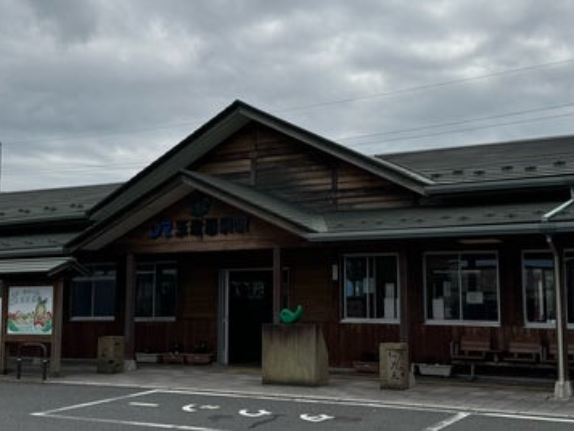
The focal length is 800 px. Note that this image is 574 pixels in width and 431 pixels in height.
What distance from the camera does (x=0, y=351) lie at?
14.7 metres

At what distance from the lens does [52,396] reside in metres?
11.7

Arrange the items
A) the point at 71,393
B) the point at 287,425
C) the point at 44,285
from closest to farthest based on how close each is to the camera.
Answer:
the point at 287,425 → the point at 71,393 → the point at 44,285

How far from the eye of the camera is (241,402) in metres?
10.8

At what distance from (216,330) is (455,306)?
16.5ft

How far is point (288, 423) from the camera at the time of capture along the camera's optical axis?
9.14m

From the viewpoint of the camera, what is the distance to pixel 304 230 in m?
12.7

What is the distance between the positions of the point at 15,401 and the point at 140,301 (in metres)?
6.15

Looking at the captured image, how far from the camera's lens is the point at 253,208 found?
43.3 ft

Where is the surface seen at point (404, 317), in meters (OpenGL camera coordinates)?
(1.85, -1.61, -12.62)

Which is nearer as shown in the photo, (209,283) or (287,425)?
(287,425)

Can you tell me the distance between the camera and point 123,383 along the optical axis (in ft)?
42.6

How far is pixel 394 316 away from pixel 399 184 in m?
2.33

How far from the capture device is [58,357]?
14.1m

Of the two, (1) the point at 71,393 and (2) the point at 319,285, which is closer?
(1) the point at 71,393

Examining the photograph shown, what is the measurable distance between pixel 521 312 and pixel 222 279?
6.13 m

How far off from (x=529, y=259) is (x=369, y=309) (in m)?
2.99

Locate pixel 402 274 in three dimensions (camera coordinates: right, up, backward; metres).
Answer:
(1.83, -0.93, -12.66)

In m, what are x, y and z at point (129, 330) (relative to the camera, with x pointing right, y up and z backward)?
(-2.93, -2.14, -14.84)

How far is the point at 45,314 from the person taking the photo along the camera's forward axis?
14153 mm

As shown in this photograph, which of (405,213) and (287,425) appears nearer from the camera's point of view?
(287,425)

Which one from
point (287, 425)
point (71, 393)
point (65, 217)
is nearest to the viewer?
point (287, 425)

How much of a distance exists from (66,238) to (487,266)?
28.5 feet
